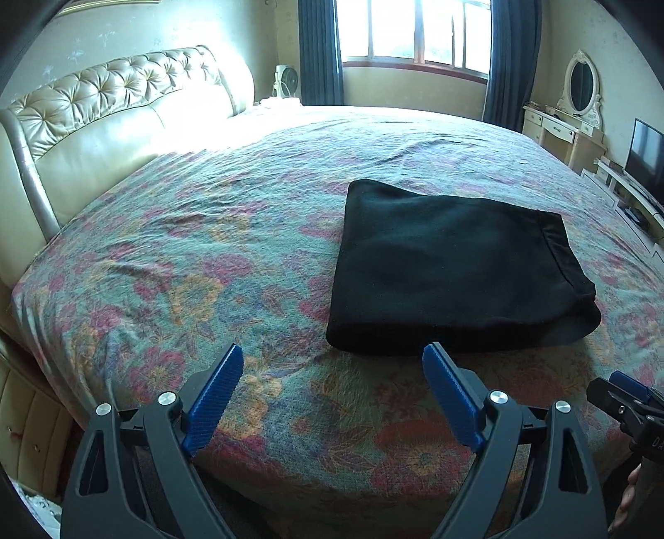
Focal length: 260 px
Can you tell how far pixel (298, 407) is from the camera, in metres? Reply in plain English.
Looking through the camera, pixel (298, 407) is about 0.169 m away.

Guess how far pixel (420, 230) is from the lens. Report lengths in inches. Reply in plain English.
Measured from the camera, pixel (420, 230) is 9.7 in away.

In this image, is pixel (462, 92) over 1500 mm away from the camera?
yes

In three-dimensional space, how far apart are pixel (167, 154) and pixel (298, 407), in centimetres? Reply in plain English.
The direct distance between pixel (167, 154) and pixel (298, 407) works out to 102.6 cm.

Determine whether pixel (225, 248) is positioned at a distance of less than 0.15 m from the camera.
no

